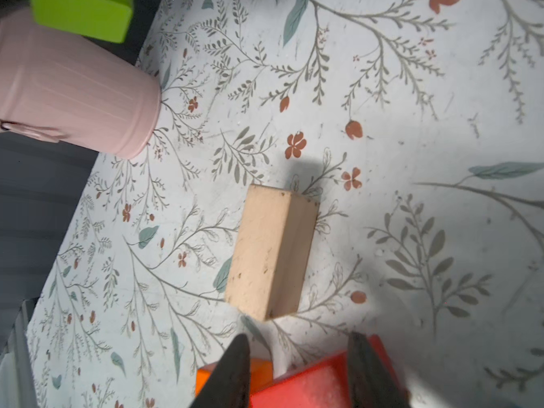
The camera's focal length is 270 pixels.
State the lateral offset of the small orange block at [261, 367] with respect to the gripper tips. left: 0.9 in
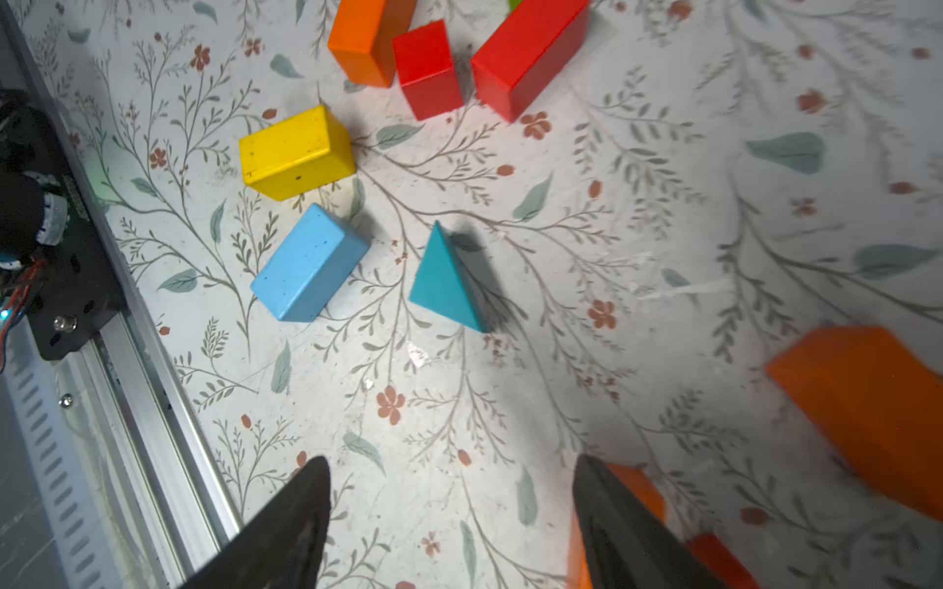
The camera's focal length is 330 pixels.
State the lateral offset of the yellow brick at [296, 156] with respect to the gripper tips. left: 3.6 in
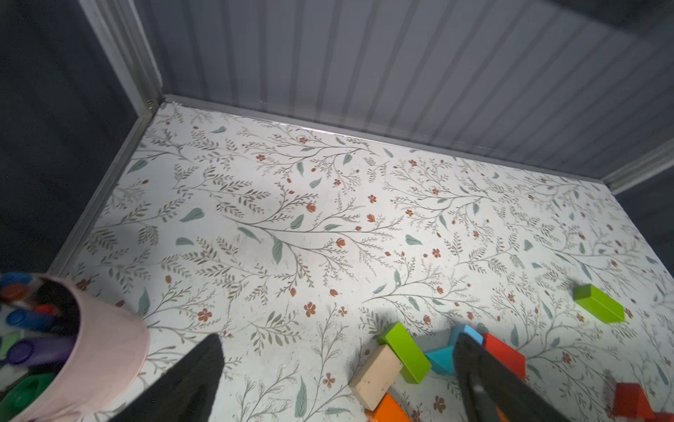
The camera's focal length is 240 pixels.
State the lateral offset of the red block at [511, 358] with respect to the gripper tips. right: 9.2 in
